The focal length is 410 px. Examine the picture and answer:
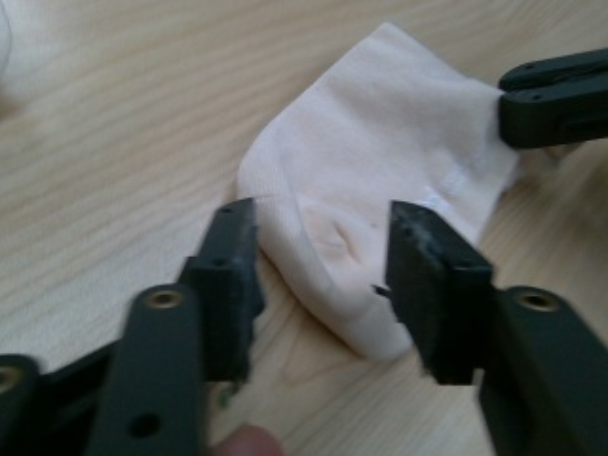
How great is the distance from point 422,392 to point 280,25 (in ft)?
0.51

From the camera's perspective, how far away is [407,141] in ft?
0.51

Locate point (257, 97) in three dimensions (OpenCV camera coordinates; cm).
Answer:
(-1.8, -4.9, 15.4)

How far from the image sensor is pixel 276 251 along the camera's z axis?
0.11m

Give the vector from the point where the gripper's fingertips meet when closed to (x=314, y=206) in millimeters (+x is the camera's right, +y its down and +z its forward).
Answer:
(0, -14, 9)

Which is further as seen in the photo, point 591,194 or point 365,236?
point 591,194

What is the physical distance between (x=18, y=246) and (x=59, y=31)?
0.267 feet

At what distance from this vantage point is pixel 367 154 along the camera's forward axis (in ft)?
0.49

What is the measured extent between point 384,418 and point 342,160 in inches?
3.18

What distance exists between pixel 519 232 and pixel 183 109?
0.14 metres

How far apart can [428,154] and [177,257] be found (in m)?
0.10

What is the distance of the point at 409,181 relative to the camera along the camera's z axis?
0.15m

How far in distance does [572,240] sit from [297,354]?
139mm

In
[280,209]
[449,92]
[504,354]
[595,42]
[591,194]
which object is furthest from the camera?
[595,42]

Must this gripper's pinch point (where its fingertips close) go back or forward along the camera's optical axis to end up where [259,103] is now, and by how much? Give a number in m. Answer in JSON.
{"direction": "forward", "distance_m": 0.039}

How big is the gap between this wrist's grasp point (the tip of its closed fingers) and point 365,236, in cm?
1.9

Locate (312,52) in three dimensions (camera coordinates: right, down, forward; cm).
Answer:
(0.3, -7.7, 18.1)

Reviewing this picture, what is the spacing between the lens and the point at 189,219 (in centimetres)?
12.0

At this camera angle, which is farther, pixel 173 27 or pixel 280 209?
pixel 173 27

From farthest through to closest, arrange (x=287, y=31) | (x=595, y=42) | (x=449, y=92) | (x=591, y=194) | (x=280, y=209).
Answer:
(x=595, y=42), (x=591, y=194), (x=287, y=31), (x=449, y=92), (x=280, y=209)

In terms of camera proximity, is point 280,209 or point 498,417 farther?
point 280,209

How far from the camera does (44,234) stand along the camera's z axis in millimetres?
102

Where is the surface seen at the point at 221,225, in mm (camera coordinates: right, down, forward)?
(-18, -1, 87)

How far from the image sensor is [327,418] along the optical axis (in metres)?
0.11

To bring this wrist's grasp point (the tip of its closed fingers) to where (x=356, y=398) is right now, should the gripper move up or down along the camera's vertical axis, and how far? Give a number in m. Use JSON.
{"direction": "down", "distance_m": 0.039}

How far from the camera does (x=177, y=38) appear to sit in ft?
0.51

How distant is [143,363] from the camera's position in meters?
0.06
